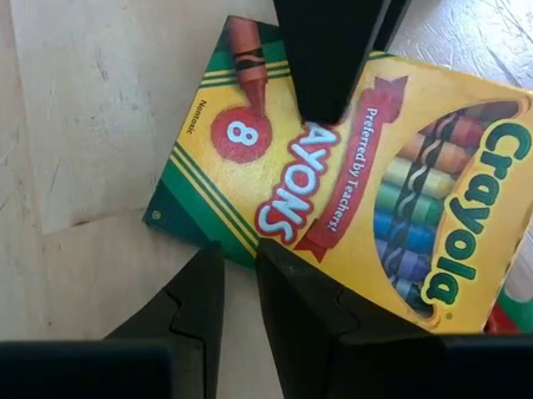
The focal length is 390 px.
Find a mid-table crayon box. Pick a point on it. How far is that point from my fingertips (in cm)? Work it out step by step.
Where the fingertips would meet: pixel (248, 261), depth ≈ 10.9 cm
Mid-table crayon box: pixel (395, 193), depth ≈ 9.7 cm
Ahead = object depth - fingertip depth = 9.7 - 10.9 = -1.2 cm
Right of the fingertips ≈ 3.6 cm
Down from the fingertips ≈ -1.9 cm
Straight-line distance = sqrt(ahead^2 + right^2 + down^2) = sqrt((-1.2)^2 + 3.6^2 + (-1.9)^2) = 4.2 cm
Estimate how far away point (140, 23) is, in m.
0.14
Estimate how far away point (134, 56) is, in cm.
13.9
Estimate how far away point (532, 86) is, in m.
0.13
